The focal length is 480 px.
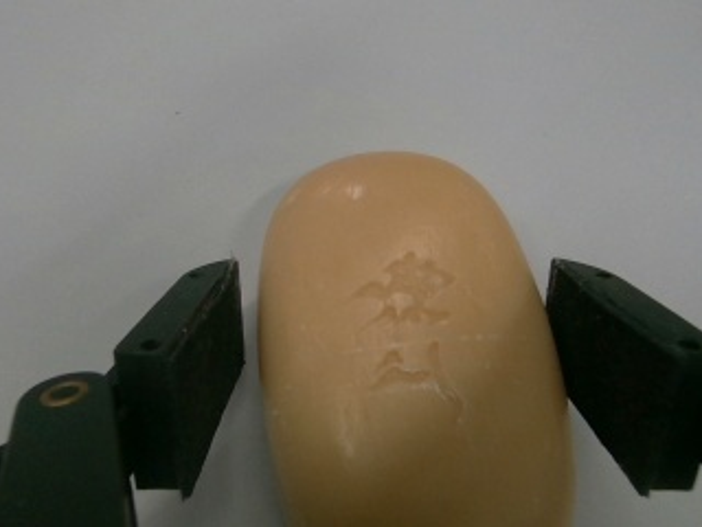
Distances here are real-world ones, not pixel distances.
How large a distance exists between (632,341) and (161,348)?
2.69 inches

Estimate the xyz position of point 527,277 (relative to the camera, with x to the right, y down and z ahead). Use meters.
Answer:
(0.033, 0.003, 0.089)

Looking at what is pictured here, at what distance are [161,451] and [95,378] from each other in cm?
1.4

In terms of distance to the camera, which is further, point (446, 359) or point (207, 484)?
point (207, 484)

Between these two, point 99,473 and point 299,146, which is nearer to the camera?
point 99,473

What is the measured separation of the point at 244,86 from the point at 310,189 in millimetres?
64

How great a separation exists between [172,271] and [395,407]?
0.070 meters

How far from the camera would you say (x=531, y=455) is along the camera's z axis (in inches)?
2.92

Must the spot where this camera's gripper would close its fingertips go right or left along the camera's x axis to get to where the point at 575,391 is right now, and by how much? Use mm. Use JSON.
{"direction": "right", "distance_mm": 33}

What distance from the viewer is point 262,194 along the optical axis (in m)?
0.126

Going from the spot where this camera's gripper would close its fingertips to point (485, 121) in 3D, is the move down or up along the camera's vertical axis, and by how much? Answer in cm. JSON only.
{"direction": "up", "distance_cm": 4.8}

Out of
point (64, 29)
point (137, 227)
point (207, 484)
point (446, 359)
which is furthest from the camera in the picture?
point (64, 29)

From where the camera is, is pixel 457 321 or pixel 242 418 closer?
pixel 457 321

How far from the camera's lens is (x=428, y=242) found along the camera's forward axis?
84 mm

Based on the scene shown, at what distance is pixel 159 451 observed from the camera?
0.066m

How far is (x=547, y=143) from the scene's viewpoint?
5.35 inches

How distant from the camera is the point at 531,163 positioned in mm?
133

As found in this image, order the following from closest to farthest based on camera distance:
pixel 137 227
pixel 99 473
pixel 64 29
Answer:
pixel 99 473 → pixel 137 227 → pixel 64 29

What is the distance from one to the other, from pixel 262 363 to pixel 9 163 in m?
0.099

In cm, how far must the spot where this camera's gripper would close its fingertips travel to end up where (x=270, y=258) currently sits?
3.5

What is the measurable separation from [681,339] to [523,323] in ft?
0.075

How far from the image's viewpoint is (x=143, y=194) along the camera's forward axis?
124 millimetres

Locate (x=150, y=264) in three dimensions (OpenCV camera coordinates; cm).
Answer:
(-5.0, 0.0, 11.7)

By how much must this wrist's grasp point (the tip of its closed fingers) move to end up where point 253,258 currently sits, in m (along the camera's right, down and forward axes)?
(-0.032, -0.009, 0.005)

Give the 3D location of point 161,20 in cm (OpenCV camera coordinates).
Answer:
(-6.0, -7.6, 14.8)

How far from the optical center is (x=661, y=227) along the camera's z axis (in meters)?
0.127

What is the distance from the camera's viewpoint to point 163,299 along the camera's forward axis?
78 millimetres
